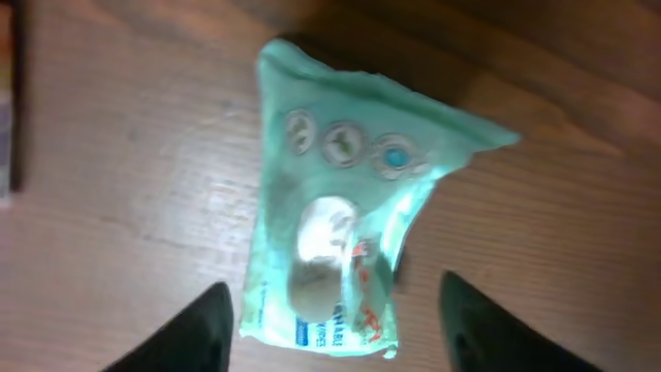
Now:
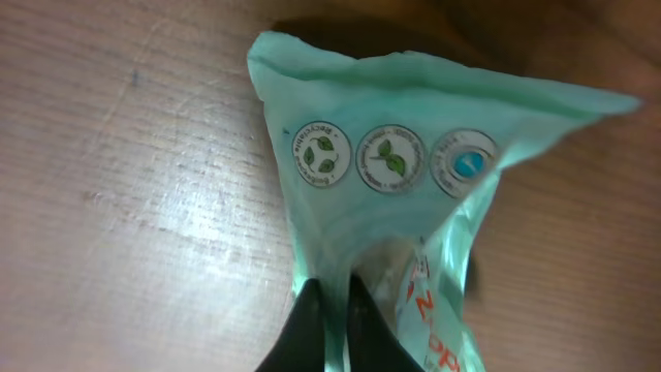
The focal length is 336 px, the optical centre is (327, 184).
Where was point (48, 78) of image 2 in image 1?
[73, 135]
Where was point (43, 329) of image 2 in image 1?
[79, 320]
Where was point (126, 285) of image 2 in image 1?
[138, 284]
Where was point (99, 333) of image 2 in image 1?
[120, 322]
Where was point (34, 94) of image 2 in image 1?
[64, 147]
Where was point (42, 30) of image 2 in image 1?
[68, 103]
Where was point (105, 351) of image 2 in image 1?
[126, 337]
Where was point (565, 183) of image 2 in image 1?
[479, 188]
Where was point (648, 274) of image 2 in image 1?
[564, 259]
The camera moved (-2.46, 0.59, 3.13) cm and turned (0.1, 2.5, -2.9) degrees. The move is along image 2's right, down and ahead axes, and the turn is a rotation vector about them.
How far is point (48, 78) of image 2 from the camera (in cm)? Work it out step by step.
Match in image 1: (73, 135)
Lens distortion: small
Corrected for the turn = (73, 135) rotated by (-0.1, -2.5, 2.9) degrees = (52, 120)
Parallax in y = 120 - 78 = 42 px
Pixels from centre = 120 - 184 = -64 px
Depth = (focal length * move down - pixels from centre * move ahead) / parallax = (336 * 0.59 - (-64) * 3.13) / 42 = (198.24 - (-200.32)) / 42 = 398.56 / 42 = 9.5 cm
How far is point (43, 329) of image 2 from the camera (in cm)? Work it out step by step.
Match in image 1: (79, 320)
Lens distortion: small
Corrected for the turn = (79, 320) rotated by (-0.1, -2.5, 2.9) degrees = (48, 312)
Parallax in y = 312 - 329 = -17 px
Pixels from centre = 312 - 184 = 128 px
Depth = (focal length * move down - pixels from centre * move ahead) / parallax = (336 * 0.59 - 128 * 3.13) / (-17) = (198.24 - 400.64) / (-17) = -202.4 / (-17) = 11.9 cm
